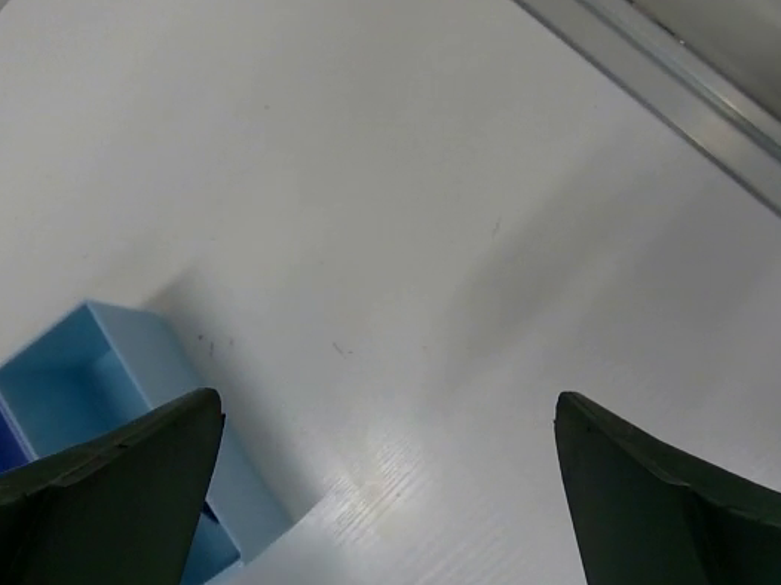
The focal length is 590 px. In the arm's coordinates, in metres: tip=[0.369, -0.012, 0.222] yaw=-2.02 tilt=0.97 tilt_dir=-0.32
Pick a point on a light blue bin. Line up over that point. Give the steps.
Light blue bin: pixel (83, 386)
Spot straight below the gripper: (467, 393)
Error right in the picture ≈ -0.248 m
Error up in the picture ≈ 0.004 m
Picture right, in the arm's axes = (cos(yaw), sin(yaw)) = (cos(-2.02), sin(-2.02)) = (-0.434, -0.901)
Picture up, in the arm's axes = (-sin(yaw), cos(yaw)) = (0.901, -0.434)
Move = error right · picture right + error up · picture up = -0.248 · (-0.434, -0.901) + 0.004 · (0.901, -0.434) = (0.111, 0.222) m
New position = tip + move = (0.369, -0.012) + (0.111, 0.222) = (0.480, 0.210) m
Length of the move = √(0.111² + 0.222²) = 0.248 m
Lined up already (within 0.02 m)? 0.248 ≥ 0.02, so no
